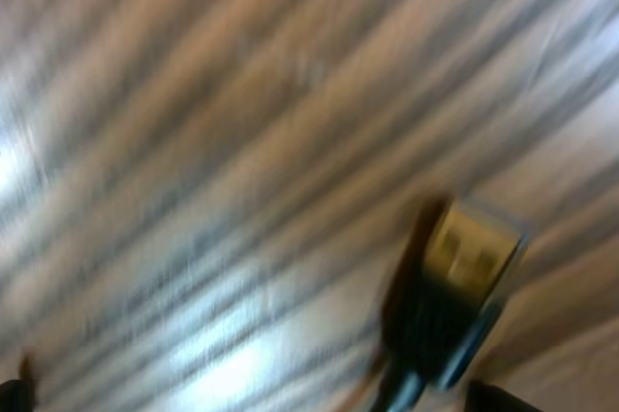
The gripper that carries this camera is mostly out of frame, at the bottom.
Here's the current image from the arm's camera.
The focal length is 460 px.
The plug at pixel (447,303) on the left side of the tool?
No
